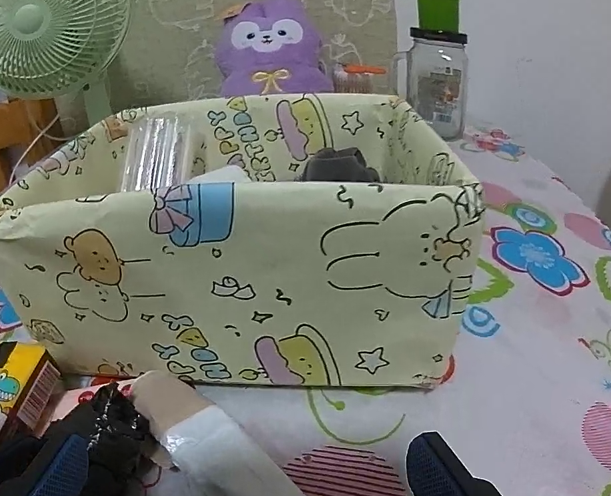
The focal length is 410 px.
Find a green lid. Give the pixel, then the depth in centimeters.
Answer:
(439, 14), 41.8 centimeters

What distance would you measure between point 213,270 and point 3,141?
69.6cm

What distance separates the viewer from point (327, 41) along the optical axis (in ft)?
1.840

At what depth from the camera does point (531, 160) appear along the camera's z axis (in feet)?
1.496

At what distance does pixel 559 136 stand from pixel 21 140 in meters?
0.931

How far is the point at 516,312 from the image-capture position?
0.724 feet

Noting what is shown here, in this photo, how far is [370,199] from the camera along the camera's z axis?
0.404ft

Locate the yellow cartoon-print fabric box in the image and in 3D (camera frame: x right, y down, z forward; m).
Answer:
(250, 279), at (-0.019, 0.010, 0.138)

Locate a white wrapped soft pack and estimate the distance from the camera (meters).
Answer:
(243, 485), 0.120 meters

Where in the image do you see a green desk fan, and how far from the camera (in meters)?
(47,25), 0.328 meters

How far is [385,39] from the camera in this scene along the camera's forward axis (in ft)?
1.827

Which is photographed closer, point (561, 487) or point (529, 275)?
point (561, 487)

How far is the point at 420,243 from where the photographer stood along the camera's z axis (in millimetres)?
130

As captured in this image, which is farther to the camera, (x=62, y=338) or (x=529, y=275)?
(x=529, y=275)

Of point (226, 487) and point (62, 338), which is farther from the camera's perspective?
point (62, 338)

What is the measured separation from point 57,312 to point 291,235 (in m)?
0.103

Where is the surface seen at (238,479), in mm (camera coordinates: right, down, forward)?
(-21, 78, 122)

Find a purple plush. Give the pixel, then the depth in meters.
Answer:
(273, 49), 0.470 meters

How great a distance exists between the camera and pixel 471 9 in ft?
1.705

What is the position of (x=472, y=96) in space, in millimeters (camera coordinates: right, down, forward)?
(271, -251, 593)

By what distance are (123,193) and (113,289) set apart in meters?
0.040

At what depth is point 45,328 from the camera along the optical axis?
0.152m
